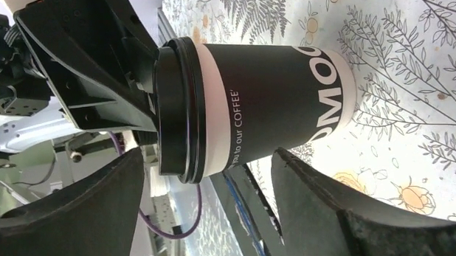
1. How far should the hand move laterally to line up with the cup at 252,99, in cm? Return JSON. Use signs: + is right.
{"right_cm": 2.5}
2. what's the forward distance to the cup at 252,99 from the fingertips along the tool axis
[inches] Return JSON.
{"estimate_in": 1.5}
